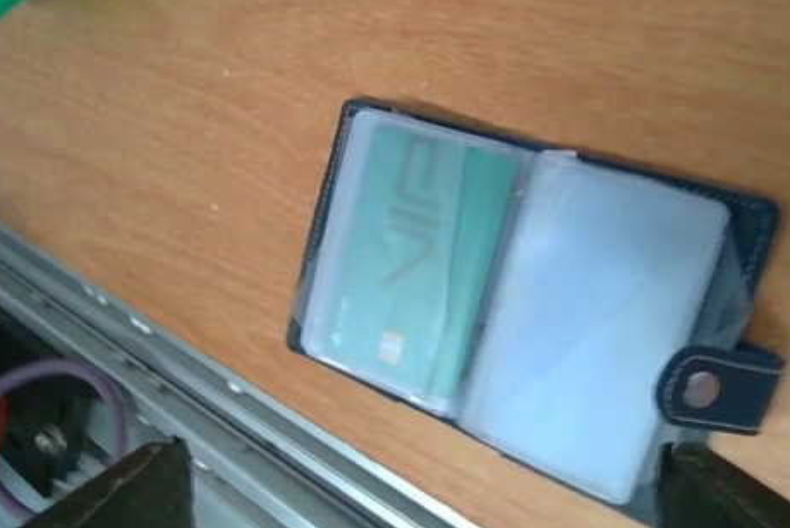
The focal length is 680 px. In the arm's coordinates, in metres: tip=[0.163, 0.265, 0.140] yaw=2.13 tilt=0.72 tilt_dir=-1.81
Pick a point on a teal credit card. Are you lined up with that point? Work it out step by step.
Teal credit card: pixel (426, 219)
Spot straight below the gripper: (640, 370)
Offset right in the picture ≈ -0.072 m
Offset up in the picture ≈ 0.046 m
Picture right, in the arm's axes = (cos(yaw), sin(yaw)) = (cos(2.13), sin(2.13)) = (-0.531, 0.848)
Picture up, in the arm's axes = (-sin(yaw), cos(yaw)) = (-0.848, -0.531)
Move = offset right · picture right + offset up · picture up = -0.072 · (-0.531, 0.848) + 0.046 · (-0.848, -0.531) = (-0.001, -0.085) m
Goal = tip + move = (0.163, 0.265) + (-0.001, -0.085) = (0.162, 0.180) m
Distance to move = √((-0.001)² + (-0.085)²) = 0.085 m
Lined up (within 0.02 m)? 0.085 ≥ 0.02, so no
